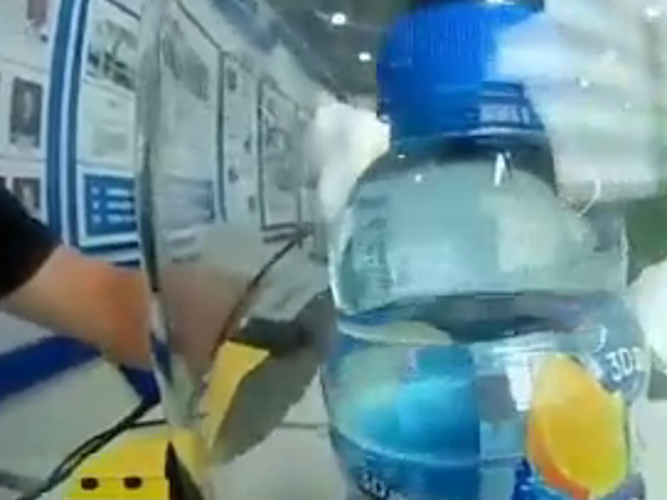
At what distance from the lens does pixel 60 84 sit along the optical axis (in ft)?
5.902

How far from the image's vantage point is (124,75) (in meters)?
2.247

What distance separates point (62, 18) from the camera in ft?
5.753

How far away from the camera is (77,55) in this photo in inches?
74.27

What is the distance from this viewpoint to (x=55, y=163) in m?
1.813

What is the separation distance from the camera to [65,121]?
6.081ft

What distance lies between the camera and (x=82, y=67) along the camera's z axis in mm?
1933

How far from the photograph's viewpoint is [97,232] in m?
2.102
